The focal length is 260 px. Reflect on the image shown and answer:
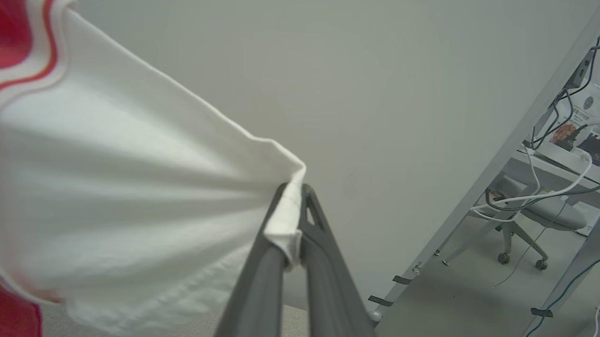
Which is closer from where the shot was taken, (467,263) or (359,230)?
(359,230)

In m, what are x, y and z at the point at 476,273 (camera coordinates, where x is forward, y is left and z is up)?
(1.507, -1.005, -0.597)

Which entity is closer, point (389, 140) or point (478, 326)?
point (389, 140)

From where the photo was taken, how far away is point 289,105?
0.461 metres

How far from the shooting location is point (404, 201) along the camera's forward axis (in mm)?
548

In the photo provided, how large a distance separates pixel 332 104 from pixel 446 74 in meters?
0.179

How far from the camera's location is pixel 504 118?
42.2 cm

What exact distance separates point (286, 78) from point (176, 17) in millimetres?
197

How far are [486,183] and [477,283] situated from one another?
4.220 feet

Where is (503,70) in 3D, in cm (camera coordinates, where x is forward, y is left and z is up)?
(39.2, -30.4, 14.6)

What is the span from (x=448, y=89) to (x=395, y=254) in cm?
38.1

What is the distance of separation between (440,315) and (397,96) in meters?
1.128

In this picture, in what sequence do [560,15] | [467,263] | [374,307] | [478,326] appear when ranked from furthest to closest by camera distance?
[467,263]
[478,326]
[374,307]
[560,15]

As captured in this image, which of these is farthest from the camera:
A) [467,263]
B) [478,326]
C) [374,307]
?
[467,263]

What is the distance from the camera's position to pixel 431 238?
0.586 meters

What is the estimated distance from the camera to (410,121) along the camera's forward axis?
455 millimetres

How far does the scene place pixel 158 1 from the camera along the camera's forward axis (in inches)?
15.21

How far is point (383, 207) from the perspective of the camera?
22.10 inches

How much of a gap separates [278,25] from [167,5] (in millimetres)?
178

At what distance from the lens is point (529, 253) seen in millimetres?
1910

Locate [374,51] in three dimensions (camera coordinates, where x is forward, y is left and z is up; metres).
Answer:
(0.405, -0.116, 0.181)

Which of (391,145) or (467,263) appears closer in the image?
(391,145)

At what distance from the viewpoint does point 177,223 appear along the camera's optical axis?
14.4cm
